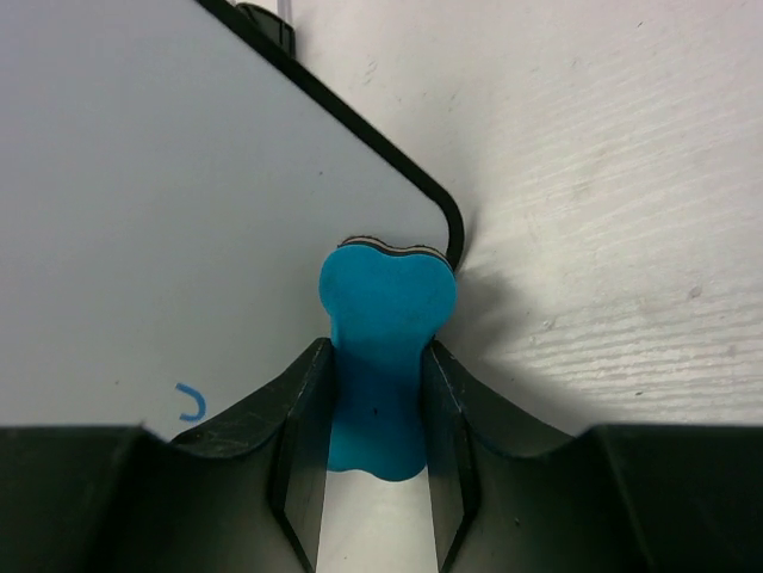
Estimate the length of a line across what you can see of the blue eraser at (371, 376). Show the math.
Actual size ≈ 7.0 cm
Edge pixels: (355, 468), (395, 248)
Size in the image = √((395 − 355)² + (468 − 248)²) = 224 px
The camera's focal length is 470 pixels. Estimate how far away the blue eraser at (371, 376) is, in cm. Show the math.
Depth = focal length × actual size / size in the image = 470 × 7.0 / 224 = 14.7 cm
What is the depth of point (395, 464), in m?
0.15
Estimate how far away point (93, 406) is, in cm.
15.2
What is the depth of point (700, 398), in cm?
10.7
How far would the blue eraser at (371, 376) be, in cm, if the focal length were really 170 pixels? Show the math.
Depth = focal length × actual size / size in the image = 170 × 7.0 / 224 = 5.3 cm
